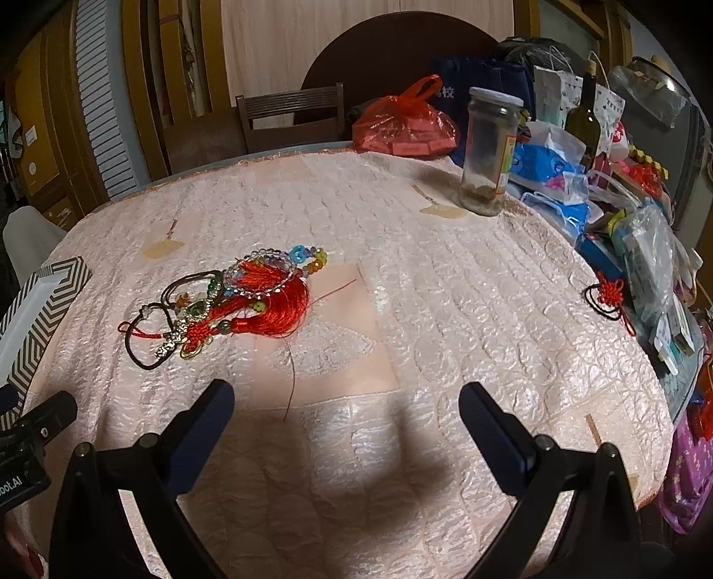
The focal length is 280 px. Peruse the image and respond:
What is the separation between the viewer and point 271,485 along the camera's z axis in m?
0.128

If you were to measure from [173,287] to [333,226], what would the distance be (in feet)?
0.634

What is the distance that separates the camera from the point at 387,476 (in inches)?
5.18

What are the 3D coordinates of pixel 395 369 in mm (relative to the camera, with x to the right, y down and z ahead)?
(35, 44, 181)

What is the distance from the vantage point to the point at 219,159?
0.883 m

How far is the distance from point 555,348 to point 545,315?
39 mm

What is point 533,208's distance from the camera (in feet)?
0.978

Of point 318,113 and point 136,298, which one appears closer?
point 136,298

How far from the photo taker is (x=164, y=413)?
15.6 centimetres

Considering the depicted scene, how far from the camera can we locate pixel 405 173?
0.420m

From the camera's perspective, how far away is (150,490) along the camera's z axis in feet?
0.140

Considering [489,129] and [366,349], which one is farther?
[489,129]

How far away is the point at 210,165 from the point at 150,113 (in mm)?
637

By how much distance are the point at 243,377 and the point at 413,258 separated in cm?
18.9

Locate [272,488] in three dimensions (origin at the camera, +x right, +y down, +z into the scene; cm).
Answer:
(-4.1, 10.5, 12.7)

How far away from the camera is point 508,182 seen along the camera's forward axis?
13.63 inches

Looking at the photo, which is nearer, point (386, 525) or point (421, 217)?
point (386, 525)
